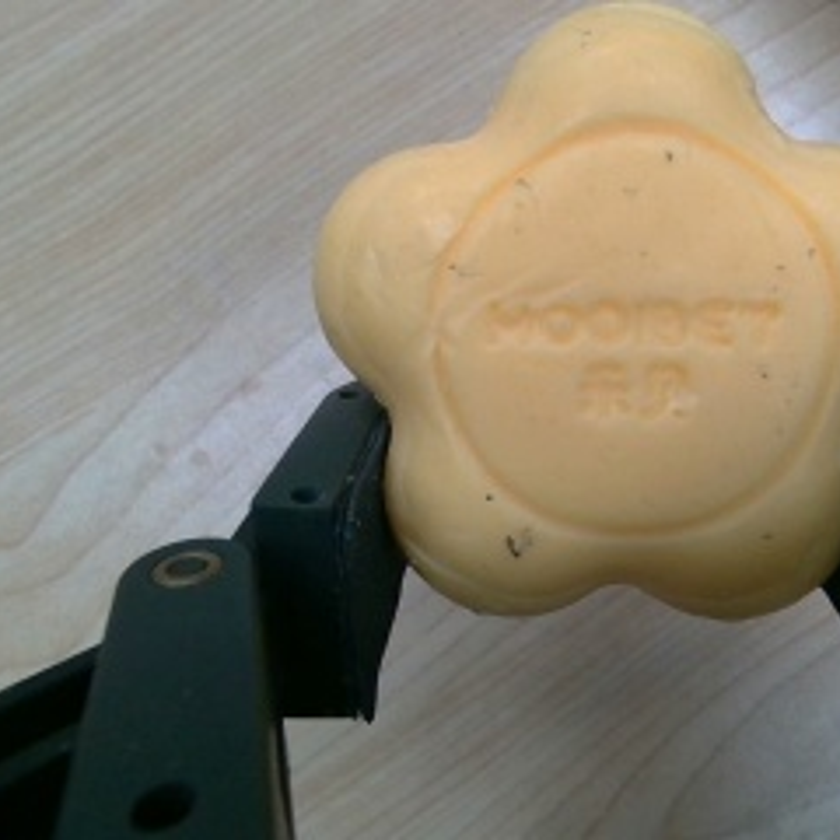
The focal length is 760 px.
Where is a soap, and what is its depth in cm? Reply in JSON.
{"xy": [628, 281], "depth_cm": 6.1}
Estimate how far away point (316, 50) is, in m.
0.156
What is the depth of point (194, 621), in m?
0.062
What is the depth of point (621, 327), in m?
0.062
